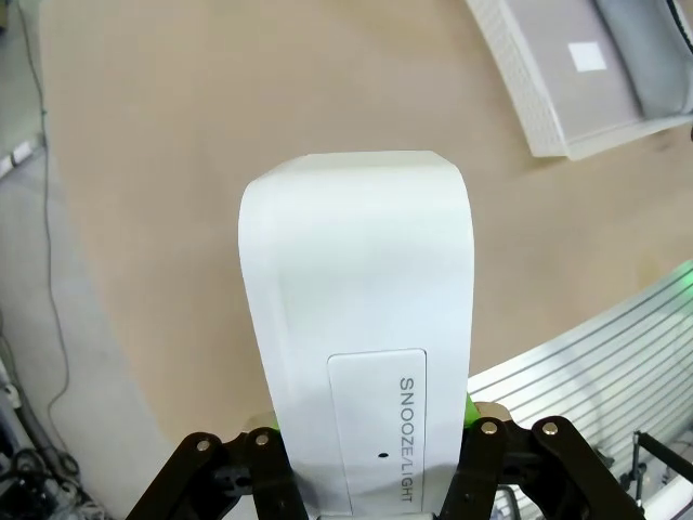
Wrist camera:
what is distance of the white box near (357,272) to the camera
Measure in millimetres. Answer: That's 75 mm.
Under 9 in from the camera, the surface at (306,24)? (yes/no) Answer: No.
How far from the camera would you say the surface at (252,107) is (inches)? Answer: It's 13.0 in away.
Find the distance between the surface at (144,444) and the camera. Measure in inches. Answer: The surface at (144,444) sits about 40.0 in away.
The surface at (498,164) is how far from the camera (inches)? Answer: Maybe 14.3 in.
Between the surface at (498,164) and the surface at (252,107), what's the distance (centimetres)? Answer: About 24.5 cm.
